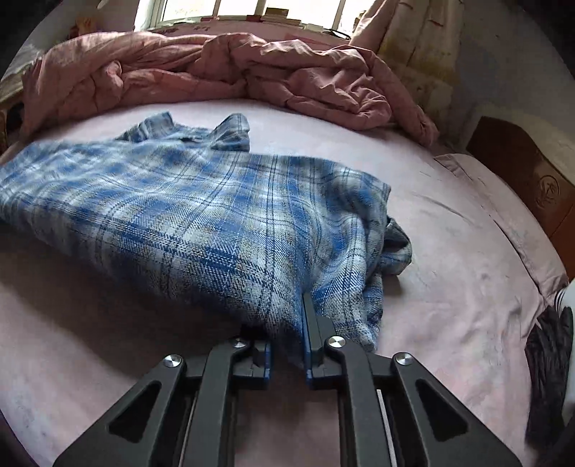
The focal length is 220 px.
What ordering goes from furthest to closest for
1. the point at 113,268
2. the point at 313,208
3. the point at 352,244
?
the point at 313,208 > the point at 352,244 > the point at 113,268

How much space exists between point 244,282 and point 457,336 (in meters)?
0.214

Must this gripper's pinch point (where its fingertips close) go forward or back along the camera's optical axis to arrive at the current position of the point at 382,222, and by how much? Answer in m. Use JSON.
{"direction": "forward", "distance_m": 0.039}

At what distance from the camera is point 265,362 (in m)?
0.072

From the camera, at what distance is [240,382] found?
66mm

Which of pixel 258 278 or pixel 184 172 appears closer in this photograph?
pixel 258 278

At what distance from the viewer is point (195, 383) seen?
0.201 ft

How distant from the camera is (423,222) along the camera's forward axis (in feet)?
0.946

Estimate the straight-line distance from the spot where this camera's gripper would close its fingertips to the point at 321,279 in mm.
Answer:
24

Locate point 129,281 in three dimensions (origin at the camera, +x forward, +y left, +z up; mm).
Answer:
(92, 82, -20)

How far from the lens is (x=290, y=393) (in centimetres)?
11.0

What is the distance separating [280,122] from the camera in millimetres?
437

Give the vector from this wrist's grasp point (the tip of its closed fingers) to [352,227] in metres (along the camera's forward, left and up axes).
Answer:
(0.031, -0.047, 0.048)

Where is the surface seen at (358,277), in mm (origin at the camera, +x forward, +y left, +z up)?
(126, -43, -21)

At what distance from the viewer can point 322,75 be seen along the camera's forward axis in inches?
20.13

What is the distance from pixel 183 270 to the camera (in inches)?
3.52

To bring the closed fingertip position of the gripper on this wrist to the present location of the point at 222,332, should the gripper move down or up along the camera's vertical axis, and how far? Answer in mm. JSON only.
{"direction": "down", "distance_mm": 20}

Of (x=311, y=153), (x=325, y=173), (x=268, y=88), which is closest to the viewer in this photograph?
(x=325, y=173)

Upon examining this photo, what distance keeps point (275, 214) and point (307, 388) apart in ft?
0.362

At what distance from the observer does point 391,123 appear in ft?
2.255

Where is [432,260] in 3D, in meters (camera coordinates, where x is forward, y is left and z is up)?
(0.229, -0.178, -0.023)

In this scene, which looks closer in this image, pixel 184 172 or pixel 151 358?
pixel 151 358

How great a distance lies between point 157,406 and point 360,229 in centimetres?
15.9

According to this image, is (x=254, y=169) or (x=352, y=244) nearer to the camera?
(x=352, y=244)

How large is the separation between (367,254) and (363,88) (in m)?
0.657

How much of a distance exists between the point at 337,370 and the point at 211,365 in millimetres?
44

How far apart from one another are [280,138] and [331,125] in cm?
20.8
